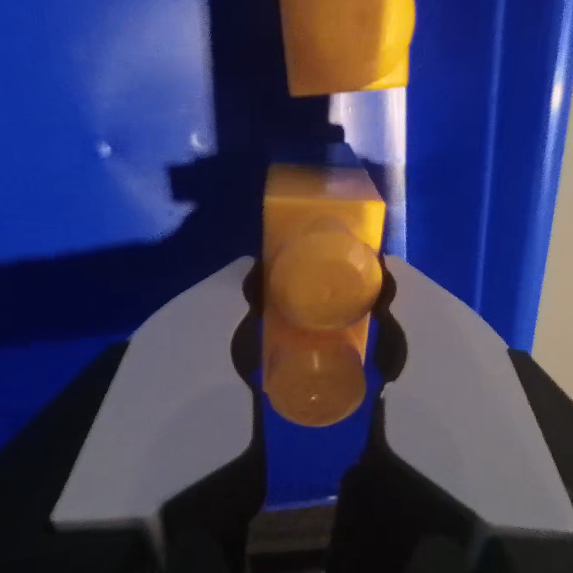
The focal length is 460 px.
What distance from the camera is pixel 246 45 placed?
0.186 meters

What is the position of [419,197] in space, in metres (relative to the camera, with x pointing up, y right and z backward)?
(0.038, 0.057, -0.193)

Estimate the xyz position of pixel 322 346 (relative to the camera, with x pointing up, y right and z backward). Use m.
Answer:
(-0.015, 0.010, -0.116)

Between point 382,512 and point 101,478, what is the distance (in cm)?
4.4

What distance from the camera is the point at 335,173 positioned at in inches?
5.66

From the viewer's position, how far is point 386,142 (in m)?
0.200

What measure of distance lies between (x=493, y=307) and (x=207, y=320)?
0.087 meters

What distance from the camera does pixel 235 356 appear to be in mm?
94

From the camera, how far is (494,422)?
0.074 meters

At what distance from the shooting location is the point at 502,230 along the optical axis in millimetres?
126

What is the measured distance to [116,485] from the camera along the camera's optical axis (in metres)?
0.068

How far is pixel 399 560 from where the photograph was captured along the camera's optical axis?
0.428 feet

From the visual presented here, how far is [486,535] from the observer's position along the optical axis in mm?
59

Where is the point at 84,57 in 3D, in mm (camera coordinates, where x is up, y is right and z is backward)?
(89, -78, -190)
